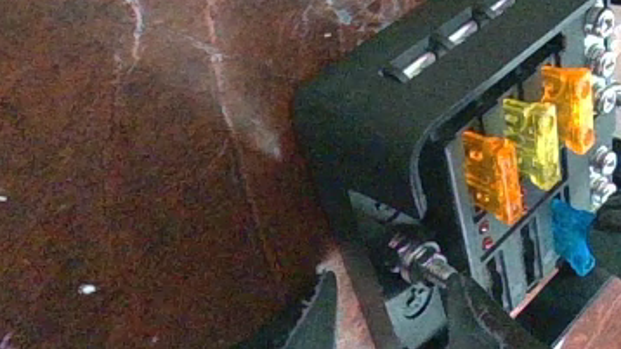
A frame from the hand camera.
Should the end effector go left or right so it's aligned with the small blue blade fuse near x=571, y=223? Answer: Right, as far as I can tell.
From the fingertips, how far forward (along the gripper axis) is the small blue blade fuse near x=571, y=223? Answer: Roughly 16 mm.
